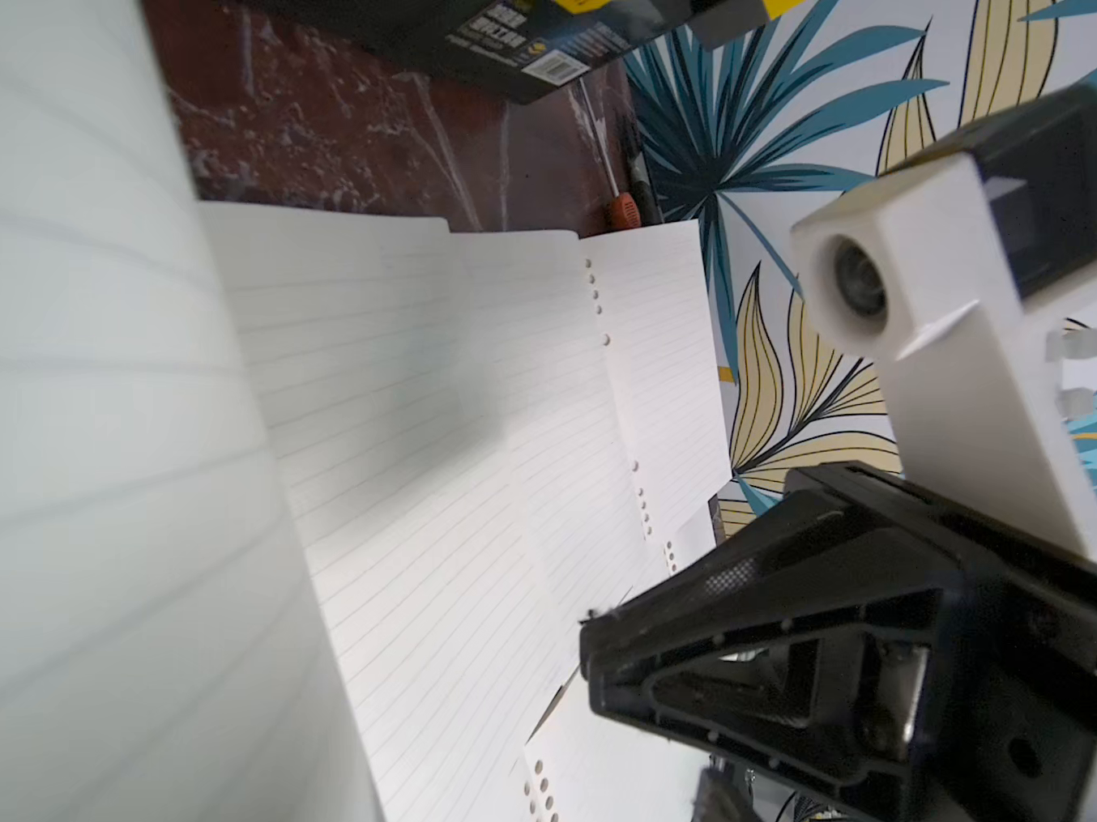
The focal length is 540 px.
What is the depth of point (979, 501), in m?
0.139
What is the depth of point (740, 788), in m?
0.529
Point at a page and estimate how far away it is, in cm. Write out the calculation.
Pixel: (646, 265)
Edges: (637, 229), (694, 513)
Size in pixels = √((694 − 637)² + (513 − 229)²) = 290 px
True size ≈ 21.3 cm
Distance from the camera = focal length × true size / size in pixels = 540 × 21.3 / 290 = 39.7 cm
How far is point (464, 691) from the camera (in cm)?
21.9
